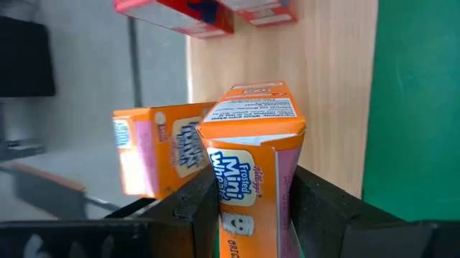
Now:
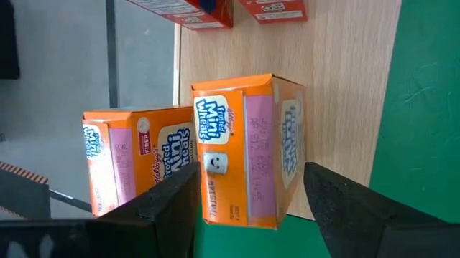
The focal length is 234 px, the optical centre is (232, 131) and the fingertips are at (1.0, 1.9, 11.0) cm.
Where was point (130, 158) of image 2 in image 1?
[151, 144]
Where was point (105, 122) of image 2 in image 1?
[131, 117]
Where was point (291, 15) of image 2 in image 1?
[282, 18]
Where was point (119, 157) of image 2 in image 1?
[142, 143]
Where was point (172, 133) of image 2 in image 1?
[185, 125]
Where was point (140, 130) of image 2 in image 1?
[158, 122]
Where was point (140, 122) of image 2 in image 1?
[157, 116]
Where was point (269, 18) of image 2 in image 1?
[263, 22]
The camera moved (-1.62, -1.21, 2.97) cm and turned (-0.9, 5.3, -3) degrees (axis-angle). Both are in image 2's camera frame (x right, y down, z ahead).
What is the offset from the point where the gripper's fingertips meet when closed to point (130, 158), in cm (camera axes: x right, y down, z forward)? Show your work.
Same point in image 1: (151, 144)
Lens distortion: small
Corrected for the turn = (151, 144) rotated by (0.9, -5.3, 3) degrees = (125, 136)
Shift in y = 136 − 158 = -22 px
Pixels from centre = 136 − 131 = 5 px
Depth = (focal length × move down − pixels from centre × move ahead) / shift = (234 × (-1.21) − 5 × 2.97) / (-22) = (-283.14 − 14.85) / (-22) = -297.99 / (-22) = 13.5 cm
Right of the camera = (x − centre x) × depth / focal length = (130 − 232) × 13.5 / 234 = -5.9 cm
Down from the camera = (y − centre y) × depth / focal length = (158 − 131) × 13.5 / 234 = 1.6 cm
Offset = (right, down, depth) − fingertips = (-5.9, 1.6, 13.5) − (1.0, 1.9, 11.0) = (-6.9, -0.3, 2.5) cm
Between the fingers? no
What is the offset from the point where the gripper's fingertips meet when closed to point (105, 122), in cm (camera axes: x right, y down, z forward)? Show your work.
Same point in image 1: (131, 117)
Lens distortion: small
Corrected for the turn = (131, 117) rotated by (0.9, -5.3, 3) degrees = (105, 106)
Shift in y = 106 − 122 = -16 px
Pixels from centre = 106 − 131 = -25 px
Depth = (focal length × move down − pixels from centre × move ahead) / shift = (234 × (-1.21) − (-25) × 2.97) / (-16) = (-283.14 − (-74.25)) / (-16) = -208.89 / (-16) = 13.1 cm
Right of the camera = (x − centre x) × depth / focal length = (105 − 232) × 13.1 / 234 = -7.1 cm
Down from the camera = (y − centre y) × depth / focal length = (122 − 131) × 13.1 / 234 = -0.5 cm
Offset = (right, down, depth) − fingertips = (-7.1, -0.5, 13.1) − (1.0, 1.9, 11.0) = (-8.1, -2.4, 2.1) cm
Between the fingers? no
